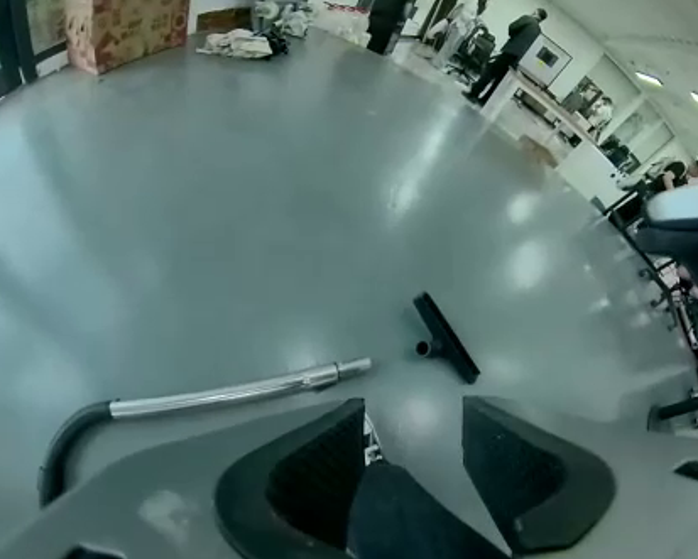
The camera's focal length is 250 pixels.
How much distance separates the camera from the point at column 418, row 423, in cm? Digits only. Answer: 50.7
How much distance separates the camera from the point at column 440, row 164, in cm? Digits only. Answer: 109.5
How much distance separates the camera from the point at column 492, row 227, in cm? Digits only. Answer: 95.9
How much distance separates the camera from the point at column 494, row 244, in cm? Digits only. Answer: 90.2
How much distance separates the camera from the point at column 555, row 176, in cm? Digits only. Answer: 174.7
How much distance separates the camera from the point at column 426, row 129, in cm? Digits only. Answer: 127.3
